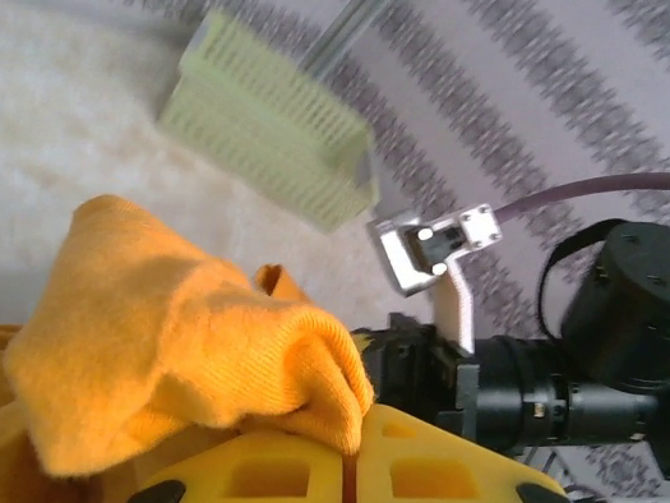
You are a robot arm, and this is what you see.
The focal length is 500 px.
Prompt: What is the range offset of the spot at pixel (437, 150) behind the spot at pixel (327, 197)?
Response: Looks like 0.168 m.

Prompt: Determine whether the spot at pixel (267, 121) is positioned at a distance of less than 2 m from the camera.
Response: Yes.

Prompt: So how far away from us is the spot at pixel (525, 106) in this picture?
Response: Looks like 0.735 m.

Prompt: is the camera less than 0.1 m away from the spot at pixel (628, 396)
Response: No.

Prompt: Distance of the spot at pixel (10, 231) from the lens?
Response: Its depth is about 0.395 m.

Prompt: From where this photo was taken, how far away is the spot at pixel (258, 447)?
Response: Approximately 0.074 m.

